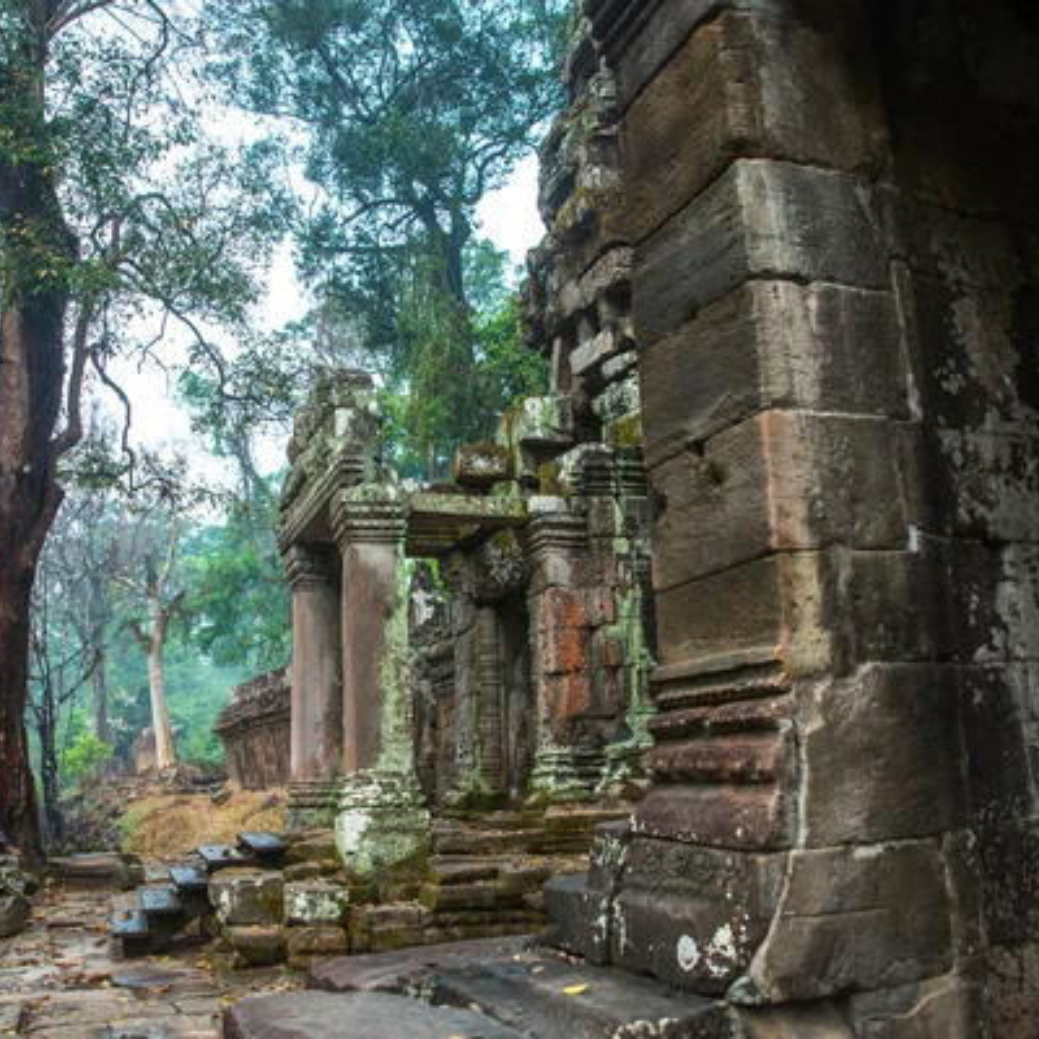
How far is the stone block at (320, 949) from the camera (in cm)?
642.6
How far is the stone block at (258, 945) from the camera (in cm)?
660.9
